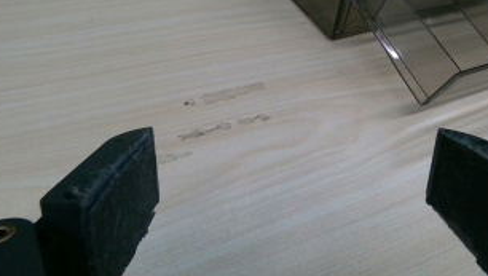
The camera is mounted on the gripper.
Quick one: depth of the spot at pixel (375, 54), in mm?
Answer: 243 mm.
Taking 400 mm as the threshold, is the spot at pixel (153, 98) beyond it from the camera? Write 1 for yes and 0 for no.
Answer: 0
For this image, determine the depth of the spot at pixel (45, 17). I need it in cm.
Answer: 25.4 cm.
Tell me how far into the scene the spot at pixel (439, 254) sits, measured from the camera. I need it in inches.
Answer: 6.1 in.
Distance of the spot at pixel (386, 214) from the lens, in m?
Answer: 0.167 m.
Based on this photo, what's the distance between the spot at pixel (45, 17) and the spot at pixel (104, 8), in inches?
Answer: 1.6 in.
